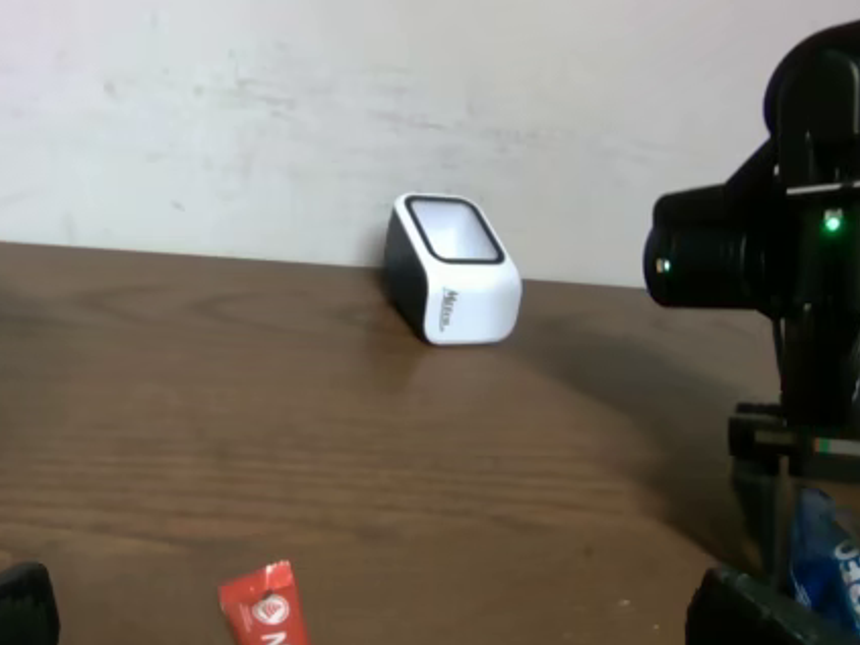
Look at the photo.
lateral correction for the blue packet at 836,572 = right
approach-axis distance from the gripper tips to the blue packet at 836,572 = 173 mm
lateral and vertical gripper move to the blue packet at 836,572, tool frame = right by 229 mm; down by 158 mm
